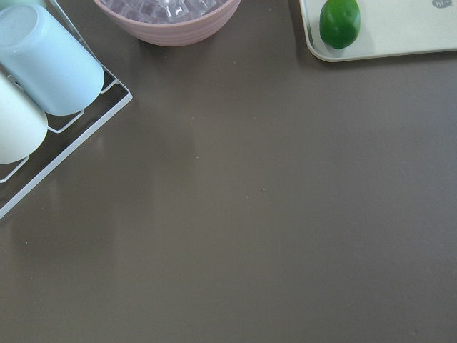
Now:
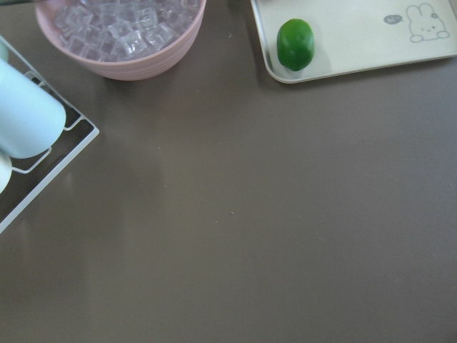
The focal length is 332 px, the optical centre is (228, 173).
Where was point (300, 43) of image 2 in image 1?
[347, 20]
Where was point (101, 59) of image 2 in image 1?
[140, 20]
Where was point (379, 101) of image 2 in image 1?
[421, 87]
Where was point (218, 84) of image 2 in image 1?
[256, 57]
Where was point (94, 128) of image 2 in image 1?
[128, 93]
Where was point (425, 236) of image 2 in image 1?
out of view
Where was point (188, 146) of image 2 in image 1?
[221, 119]
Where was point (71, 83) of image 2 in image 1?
[106, 46]
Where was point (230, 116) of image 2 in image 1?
[265, 91]
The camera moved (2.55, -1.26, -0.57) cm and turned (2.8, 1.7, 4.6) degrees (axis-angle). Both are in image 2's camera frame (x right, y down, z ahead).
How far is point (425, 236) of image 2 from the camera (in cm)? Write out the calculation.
Match in image 1: out of view, so can't triangulate
Estimated depth ≈ 40.8 cm
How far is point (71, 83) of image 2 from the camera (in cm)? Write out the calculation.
Match in image 1: (106, 46)
Lens distortion: small
Without the rotation = (106, 46) rotated by (-2.8, -1.7, -4.6) degrees = (88, 73)
Parallax in x = 88 - 71 = 17 px
Pixels from centre = 88 - 228 = -140 px
Depth = (focal length * move right - pixels from centre * move ahead) / parallax = (332 * 2.55 - (-140) * (-0.57)) / 17 = (846.6 - 79.8) / 17 = 766.8 / 17 = 45.1 cm
